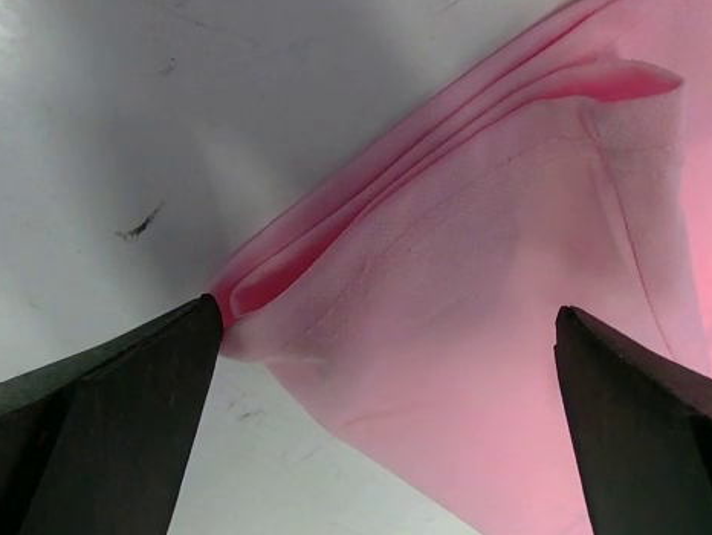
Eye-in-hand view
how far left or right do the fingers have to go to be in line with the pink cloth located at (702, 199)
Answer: 0.099 m to the right.
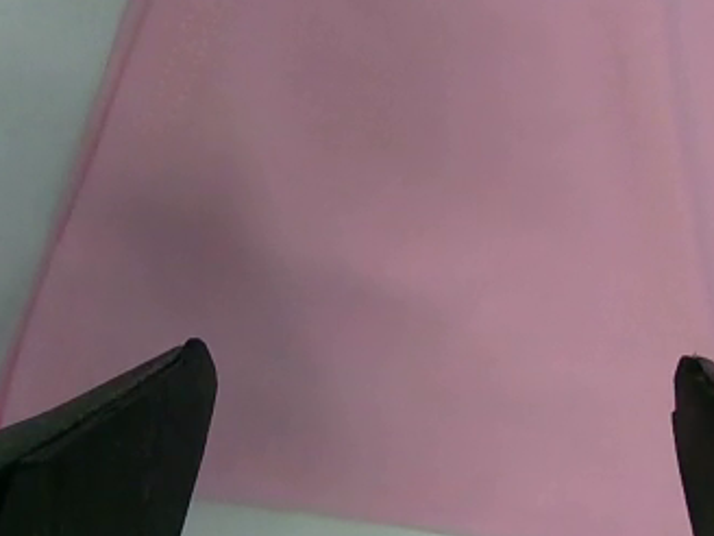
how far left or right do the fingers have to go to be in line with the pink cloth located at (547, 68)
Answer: 0.030 m to the right.
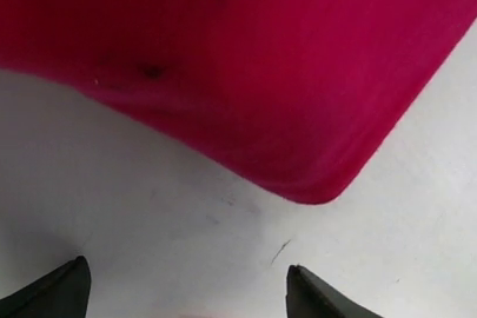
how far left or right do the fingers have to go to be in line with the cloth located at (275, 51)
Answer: 0.018 m to the right.
